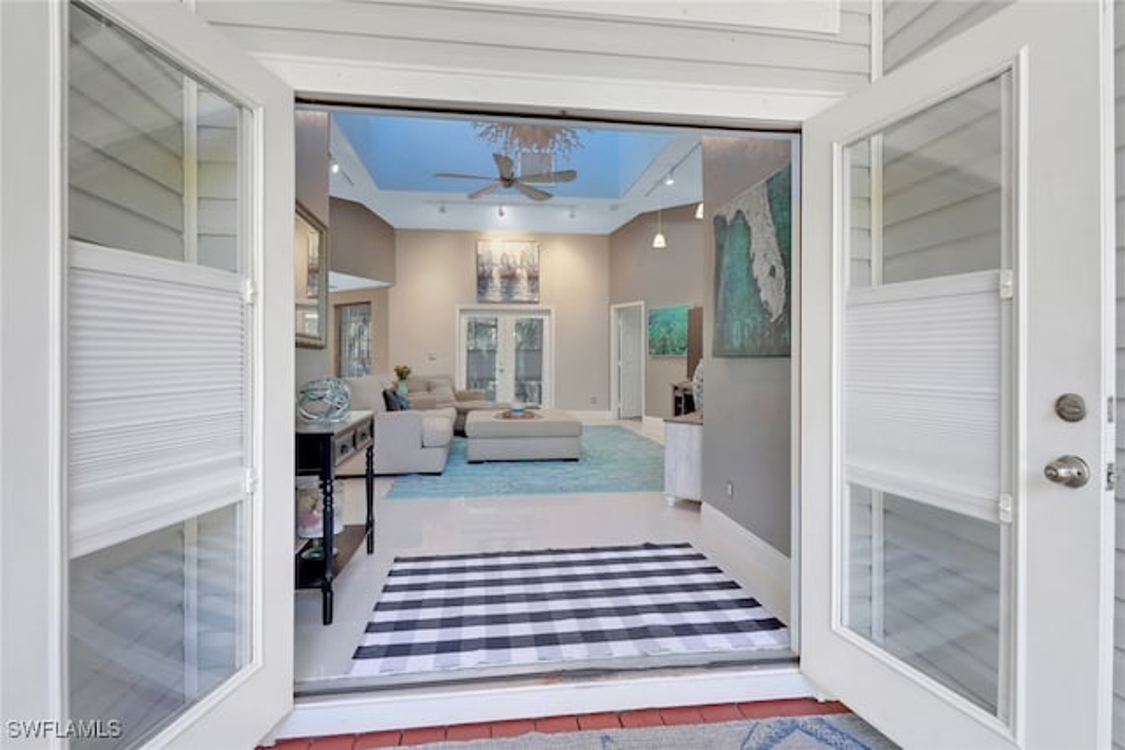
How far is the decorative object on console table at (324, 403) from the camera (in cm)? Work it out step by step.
Edges: (297, 400), (351, 400)
True size ~ 23.5 cm
Size in pixels = 351 - 297 = 54 px
Focal length ~ 510 px
Depth = focal length * true size / size in pixels = 510 * 23.5 / 54 = 221.9 cm
